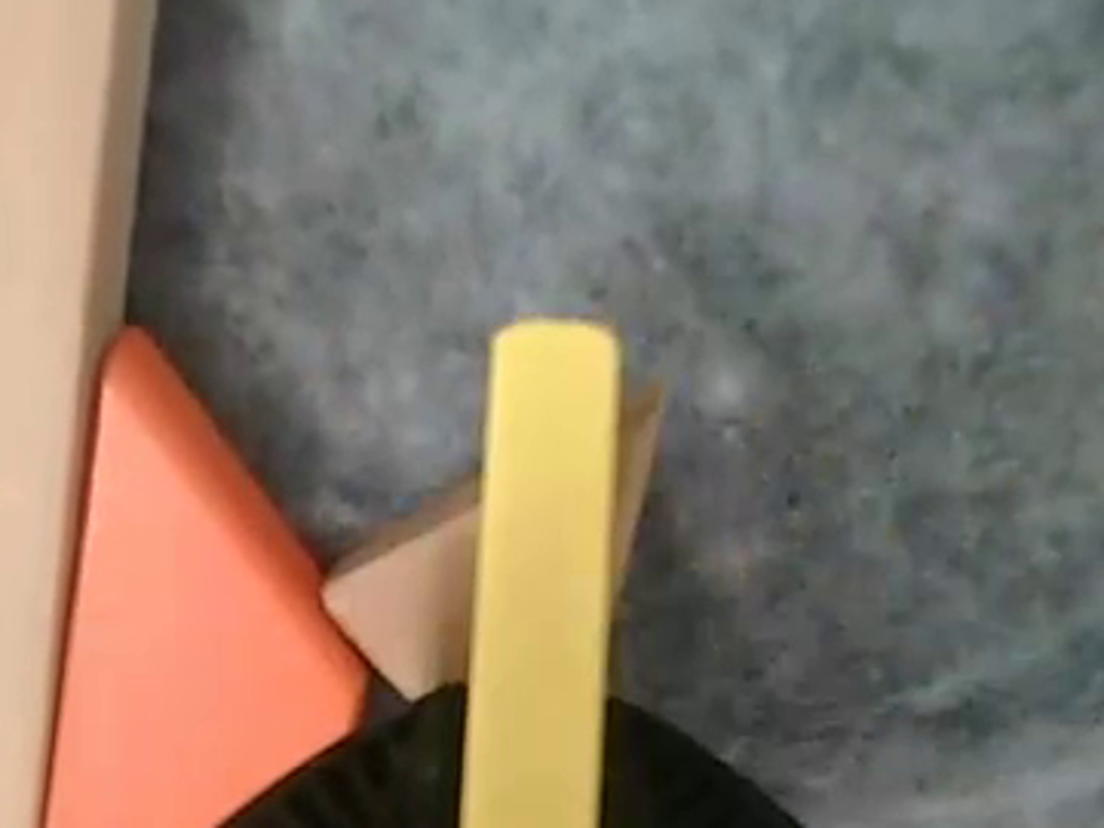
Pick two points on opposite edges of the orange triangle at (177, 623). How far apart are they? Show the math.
True size ~ 2.3 cm
Edge pixels: (73, 612), (347, 641)
Size in pixels = sqrt((347 - 73)**2 + (641 - 612)**2) = 276 px
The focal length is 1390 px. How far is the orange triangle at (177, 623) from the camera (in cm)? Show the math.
Distance from the camera = focal length * true size / size in pixels = 1390 * 2.3 / 276 = 11.6 cm
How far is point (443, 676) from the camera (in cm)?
12.3
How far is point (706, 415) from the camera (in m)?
0.116
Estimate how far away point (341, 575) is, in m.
0.119
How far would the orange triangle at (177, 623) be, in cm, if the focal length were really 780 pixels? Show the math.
Distance from the camera = focal length * true size / size in pixels = 780 * 2.3 / 276 = 6.5 cm
